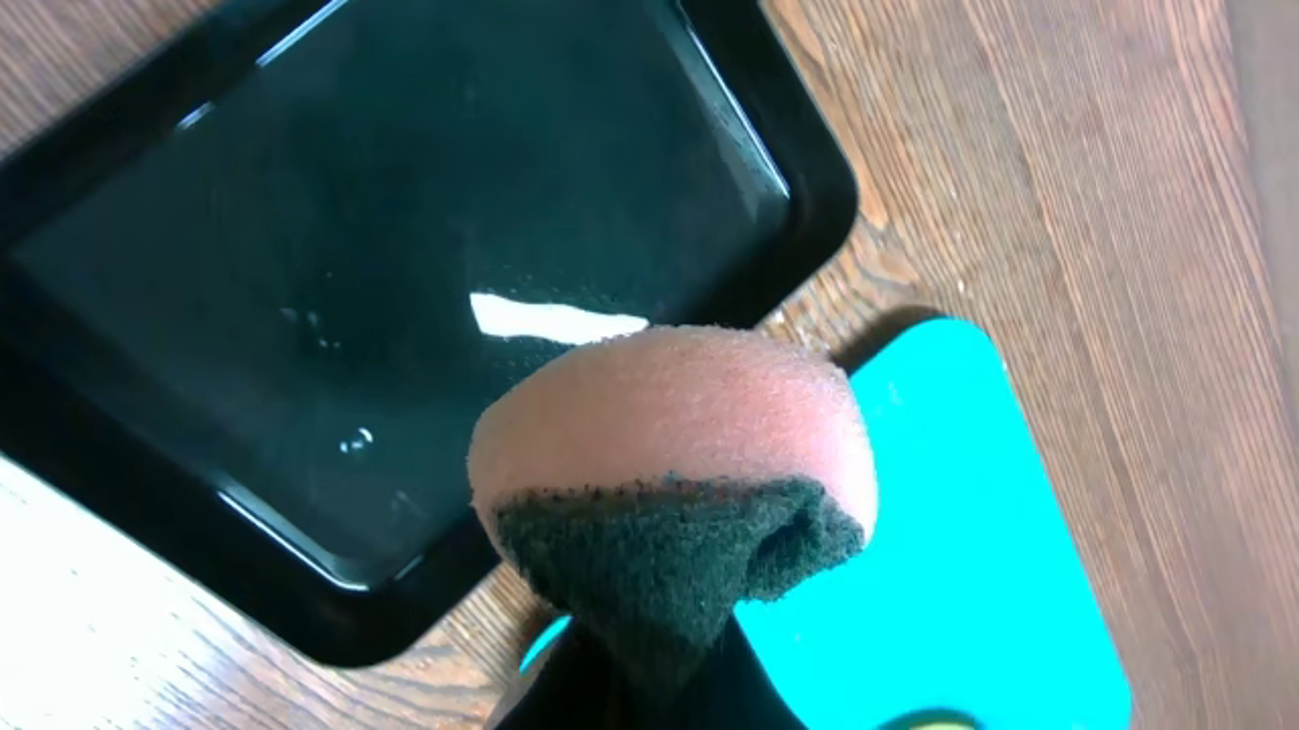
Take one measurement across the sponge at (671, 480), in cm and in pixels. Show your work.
True span ≈ 4.5 cm
Edges: (537, 590), (818, 361)
Span in the image = √((818 - 537)² + (590 - 361)²) = 362 px
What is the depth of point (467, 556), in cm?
25.8
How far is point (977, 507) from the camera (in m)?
0.388
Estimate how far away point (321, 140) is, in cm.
22.6
